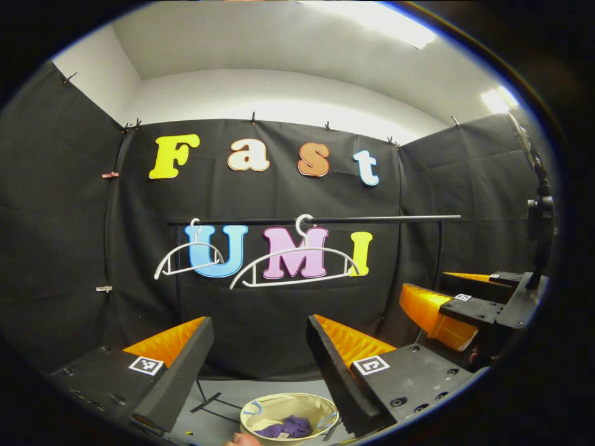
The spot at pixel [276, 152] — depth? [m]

1.11 metres.

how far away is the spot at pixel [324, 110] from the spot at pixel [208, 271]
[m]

1.75 metres.

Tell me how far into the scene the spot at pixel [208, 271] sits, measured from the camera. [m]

0.93 metres.

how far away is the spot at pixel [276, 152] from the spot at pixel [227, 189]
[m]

0.39 metres.

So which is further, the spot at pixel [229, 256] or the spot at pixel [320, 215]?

The spot at pixel [320, 215].

